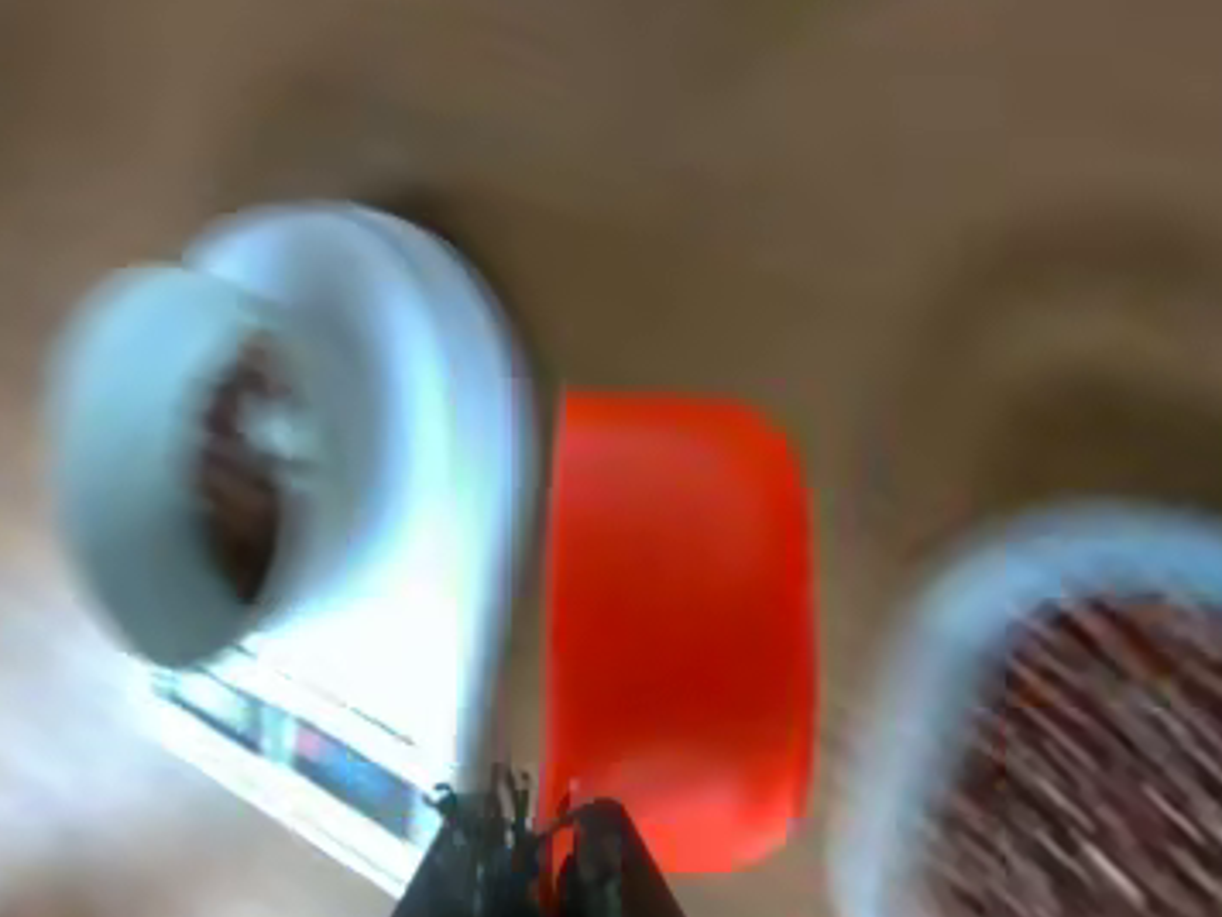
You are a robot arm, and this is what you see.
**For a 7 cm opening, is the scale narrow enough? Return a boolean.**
false

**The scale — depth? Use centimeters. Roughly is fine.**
38 cm

